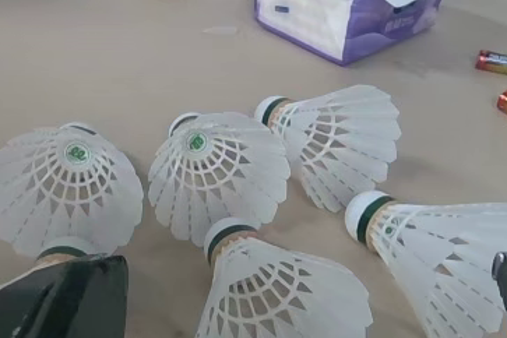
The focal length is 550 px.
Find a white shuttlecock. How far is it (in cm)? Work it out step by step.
Pixel: (221, 168)
Opposite edges: (150, 179), (287, 179)
Apparent span = 287 - 150 = 137 px
True span ≈ 6.2 cm
Depth = focal length * true span / apparent span = 550 * 6.2 / 137 = 24.9 cm
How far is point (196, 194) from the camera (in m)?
0.24
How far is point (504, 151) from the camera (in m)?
0.31
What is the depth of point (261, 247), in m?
0.20
